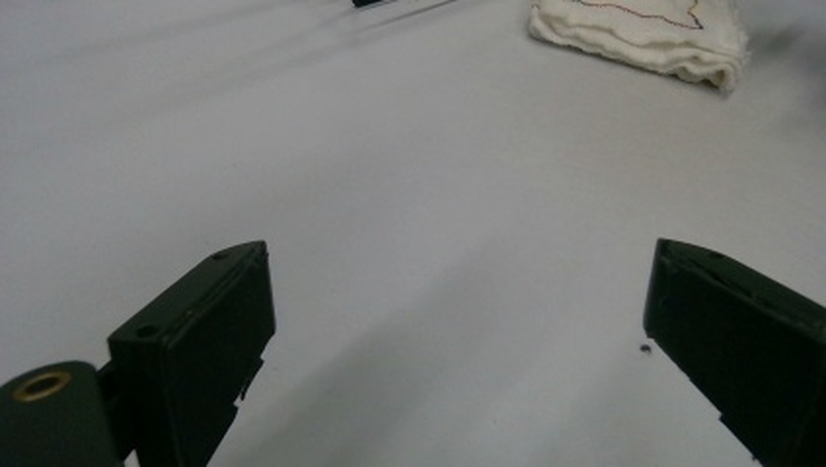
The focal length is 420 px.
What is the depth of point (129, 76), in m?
0.210
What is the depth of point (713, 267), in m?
0.073
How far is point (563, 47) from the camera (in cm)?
27.7
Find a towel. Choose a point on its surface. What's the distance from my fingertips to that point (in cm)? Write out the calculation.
Where the fingertips would meet: pixel (449, 261), depth ≈ 11.4 cm
Towel: pixel (678, 37), depth ≈ 26.7 cm
Forward = object depth - fingertip depth = 26.7 - 11.4 = 15.3 cm
Right of the fingertips ≈ 15.9 cm
Down from the fingertips ≈ -13.2 cm
Distance = √(forward² + right² + down²) = √(15.3² + 15.9² + (-13.2)²) = 25.7 cm
